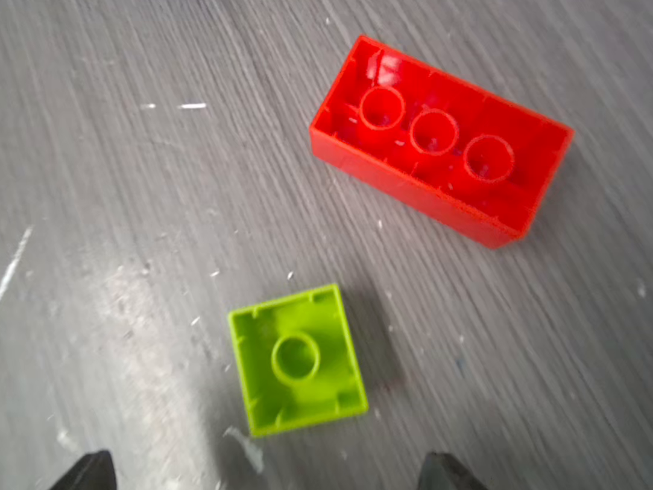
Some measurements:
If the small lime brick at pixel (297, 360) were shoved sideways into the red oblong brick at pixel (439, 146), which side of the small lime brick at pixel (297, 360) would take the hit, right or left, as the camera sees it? Right
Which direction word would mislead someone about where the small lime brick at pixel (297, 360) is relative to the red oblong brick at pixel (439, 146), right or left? Right
